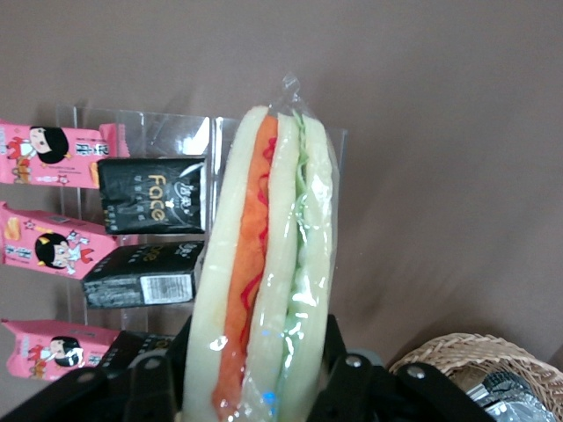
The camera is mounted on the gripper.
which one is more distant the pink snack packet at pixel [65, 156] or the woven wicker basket the woven wicker basket
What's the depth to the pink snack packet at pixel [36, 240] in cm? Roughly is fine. 29 centimetres
